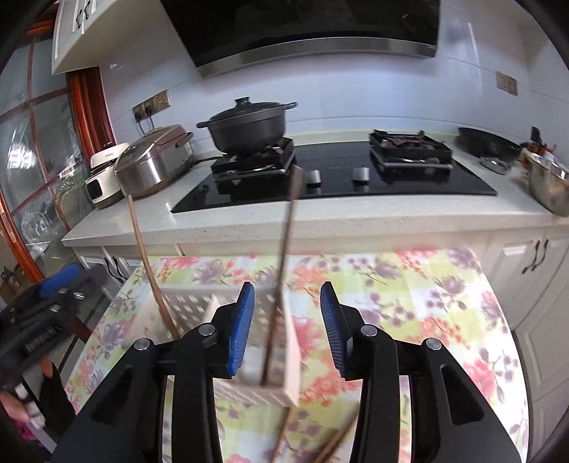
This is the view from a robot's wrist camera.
<question>Checking: how far is pixel [265, 172] from my camera right now?</question>
<answer>Pixel [265, 172] sits about 560 millimeters away.</answer>
<question>Checking: how far is pixel [402, 314] from my camera right now?</question>
<answer>Pixel [402, 314] sits about 283 millimeters away.</answer>
<question>Checking: how far is pixel [232, 58] from my camera right now?</question>
<answer>Pixel [232, 58] sits about 586 millimeters away.</answer>
<question>Checking: how far is pixel [383, 316] from my camera right now?</question>
<answer>Pixel [383, 316] sits about 291 millimeters away.</answer>
<question>Checking: how far is pixel [160, 253] from my camera right now?</question>
<answer>Pixel [160, 253] sits about 512 millimeters away.</answer>
<question>Checking: how far is pixel [304, 396] from my camera right now?</question>
<answer>Pixel [304, 396] sits about 216 millimeters away.</answer>
